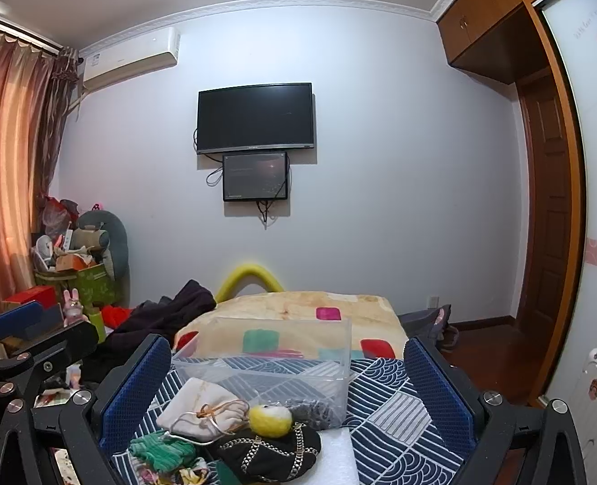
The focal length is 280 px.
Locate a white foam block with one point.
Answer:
[322, 481]

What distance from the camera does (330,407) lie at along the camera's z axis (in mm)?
311

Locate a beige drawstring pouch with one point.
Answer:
[198,415]

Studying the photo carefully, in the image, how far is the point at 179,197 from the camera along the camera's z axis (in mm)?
1714

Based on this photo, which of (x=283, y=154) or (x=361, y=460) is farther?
(x=283, y=154)

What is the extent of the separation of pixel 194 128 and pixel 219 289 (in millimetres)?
1098

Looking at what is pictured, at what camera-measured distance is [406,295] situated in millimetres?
1816

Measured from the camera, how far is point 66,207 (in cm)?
152.6

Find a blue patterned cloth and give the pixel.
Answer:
(398, 436)

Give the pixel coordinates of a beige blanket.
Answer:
[293,314]

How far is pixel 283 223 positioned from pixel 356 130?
0.770 metres

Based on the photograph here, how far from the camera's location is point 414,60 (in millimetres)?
1591

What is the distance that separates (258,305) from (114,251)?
4.280 feet

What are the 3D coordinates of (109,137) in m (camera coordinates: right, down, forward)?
(-1.399, -0.826, 1.644)

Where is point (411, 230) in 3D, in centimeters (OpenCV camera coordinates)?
(74.8, -8.4, 175.4)

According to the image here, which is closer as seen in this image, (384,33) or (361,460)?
(361,460)

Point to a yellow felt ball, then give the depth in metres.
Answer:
[271, 420], 0.249 metres

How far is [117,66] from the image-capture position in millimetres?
1426

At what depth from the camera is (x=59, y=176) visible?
1.666 m

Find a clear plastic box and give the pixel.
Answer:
[266, 363]

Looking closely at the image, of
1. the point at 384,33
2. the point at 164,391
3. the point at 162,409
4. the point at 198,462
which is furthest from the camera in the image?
the point at 384,33

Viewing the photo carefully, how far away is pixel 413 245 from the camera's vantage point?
5.795 ft

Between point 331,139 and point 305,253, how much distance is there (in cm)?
74.5
